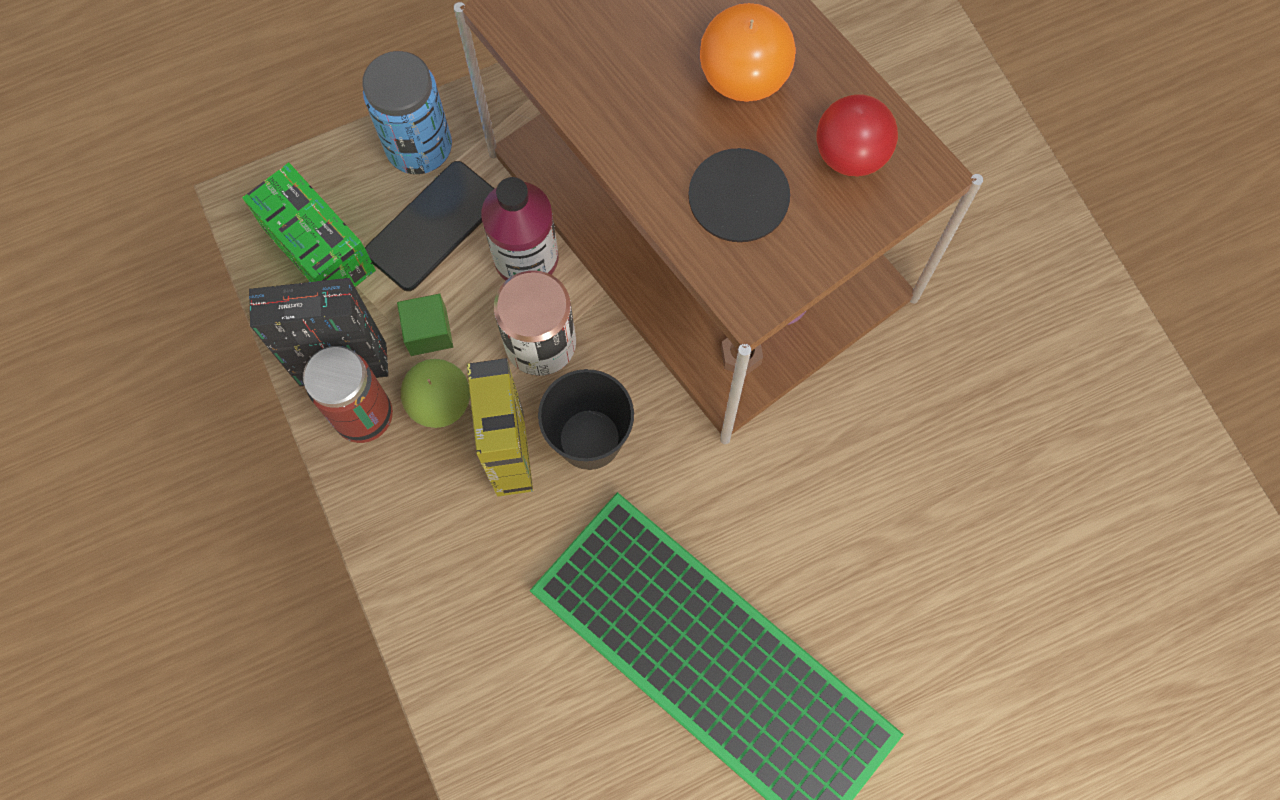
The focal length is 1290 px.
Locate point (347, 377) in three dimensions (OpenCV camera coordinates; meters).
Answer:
(-0.270, -0.021, 1.196)

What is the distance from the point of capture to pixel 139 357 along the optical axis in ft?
6.858

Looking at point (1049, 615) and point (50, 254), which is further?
point (50, 254)

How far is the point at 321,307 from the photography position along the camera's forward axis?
46.04 inches

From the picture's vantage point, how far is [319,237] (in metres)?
1.300

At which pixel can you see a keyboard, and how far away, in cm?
[714, 661], 123.5 cm

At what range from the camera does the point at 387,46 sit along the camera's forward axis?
2260 mm

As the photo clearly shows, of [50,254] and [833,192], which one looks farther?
[50,254]

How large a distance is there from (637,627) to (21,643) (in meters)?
1.180

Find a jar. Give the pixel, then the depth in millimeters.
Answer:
(348, 394), 1191 millimeters

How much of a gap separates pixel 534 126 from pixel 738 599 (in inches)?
21.76

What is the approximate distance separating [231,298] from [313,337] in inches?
38.89

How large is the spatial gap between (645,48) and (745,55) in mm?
118

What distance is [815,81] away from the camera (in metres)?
1.128

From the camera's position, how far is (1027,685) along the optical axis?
1.241m

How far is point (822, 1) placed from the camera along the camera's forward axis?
1.468 metres

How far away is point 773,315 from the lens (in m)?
1.063

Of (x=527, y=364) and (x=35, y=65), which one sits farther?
(x=35, y=65)

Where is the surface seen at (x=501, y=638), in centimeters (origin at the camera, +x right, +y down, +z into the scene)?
(-13.4, 23.2, 125.7)
